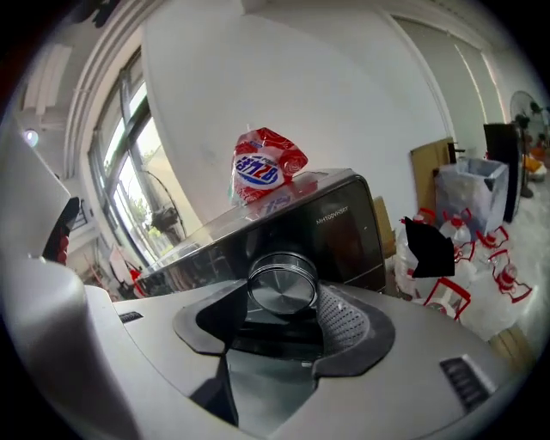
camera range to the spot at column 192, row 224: 41in
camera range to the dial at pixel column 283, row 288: 4in
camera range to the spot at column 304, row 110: 26in
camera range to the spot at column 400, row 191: 30in
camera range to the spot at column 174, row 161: 33in
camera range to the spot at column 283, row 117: 27in
